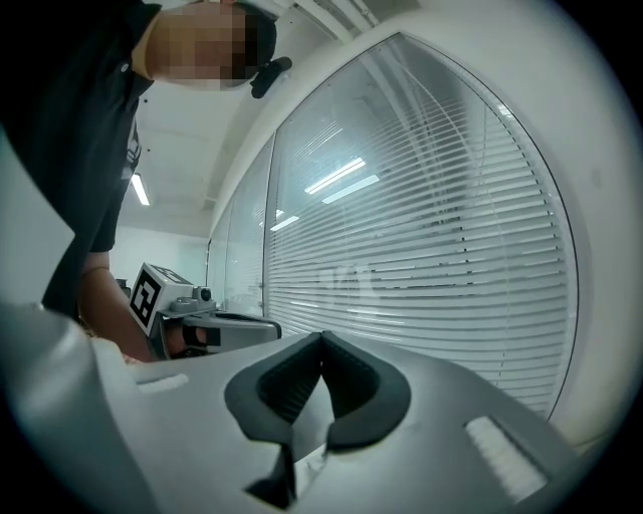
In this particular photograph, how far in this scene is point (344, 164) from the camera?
0.51 meters

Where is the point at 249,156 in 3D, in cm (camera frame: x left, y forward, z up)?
(88.7, 156.0, 122.0)

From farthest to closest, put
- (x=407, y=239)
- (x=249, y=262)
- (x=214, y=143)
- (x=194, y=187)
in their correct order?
(x=194, y=187), (x=214, y=143), (x=249, y=262), (x=407, y=239)

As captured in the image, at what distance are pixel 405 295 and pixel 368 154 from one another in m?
0.45

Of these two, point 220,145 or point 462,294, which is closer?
point 462,294

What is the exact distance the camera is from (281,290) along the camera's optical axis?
713 mm

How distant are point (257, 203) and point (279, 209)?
1.230 ft

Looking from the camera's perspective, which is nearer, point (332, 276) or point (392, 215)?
point (392, 215)

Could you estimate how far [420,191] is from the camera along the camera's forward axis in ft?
1.08

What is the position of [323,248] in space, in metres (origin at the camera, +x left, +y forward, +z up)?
(-0.002, 0.545, 0.027)

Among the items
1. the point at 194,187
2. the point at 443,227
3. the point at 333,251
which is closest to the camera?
the point at 443,227

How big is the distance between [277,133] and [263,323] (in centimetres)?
146.5

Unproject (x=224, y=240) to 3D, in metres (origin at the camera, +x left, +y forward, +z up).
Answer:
(1.417, 1.981, 0.225)

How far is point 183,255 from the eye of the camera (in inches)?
147.27

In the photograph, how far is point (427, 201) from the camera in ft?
1.04

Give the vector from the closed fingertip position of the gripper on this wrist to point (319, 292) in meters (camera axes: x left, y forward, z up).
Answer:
(0.002, 0.427, -0.078)

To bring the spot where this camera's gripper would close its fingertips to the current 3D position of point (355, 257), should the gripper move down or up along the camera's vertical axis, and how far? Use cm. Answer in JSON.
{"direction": "up", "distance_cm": 4.8}

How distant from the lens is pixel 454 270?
268 millimetres

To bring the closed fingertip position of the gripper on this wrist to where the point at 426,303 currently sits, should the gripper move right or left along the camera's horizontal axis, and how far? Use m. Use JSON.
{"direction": "right", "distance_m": 0.245}

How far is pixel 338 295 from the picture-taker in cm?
47.7

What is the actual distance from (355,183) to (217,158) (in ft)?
11.42

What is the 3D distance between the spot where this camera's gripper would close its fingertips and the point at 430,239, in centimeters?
34.1

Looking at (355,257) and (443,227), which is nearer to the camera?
(443,227)

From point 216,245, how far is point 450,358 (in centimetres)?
352.4

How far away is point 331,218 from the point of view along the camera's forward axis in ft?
1.74

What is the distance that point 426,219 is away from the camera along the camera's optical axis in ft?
1.04

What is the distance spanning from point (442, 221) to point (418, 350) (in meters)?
0.31
